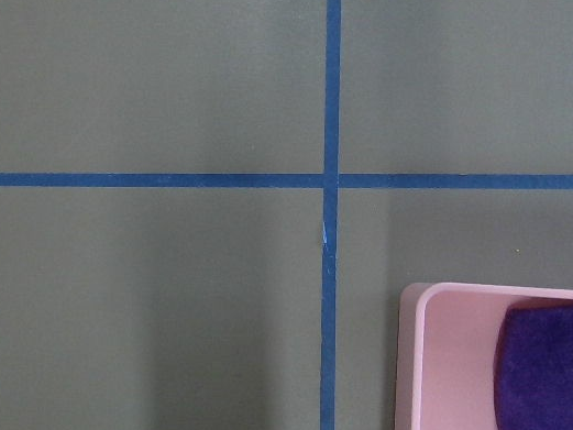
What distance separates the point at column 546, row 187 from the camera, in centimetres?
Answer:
Maybe 35.5 centimetres.
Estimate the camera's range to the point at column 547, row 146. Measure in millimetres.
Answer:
That's 355 millimetres.
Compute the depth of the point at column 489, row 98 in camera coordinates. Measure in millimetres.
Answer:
358 millimetres or so.
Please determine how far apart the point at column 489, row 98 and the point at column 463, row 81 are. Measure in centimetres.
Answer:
It comes to 2.1 centimetres.
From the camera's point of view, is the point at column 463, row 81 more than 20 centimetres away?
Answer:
Yep.
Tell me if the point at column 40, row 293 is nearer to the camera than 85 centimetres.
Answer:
Yep.
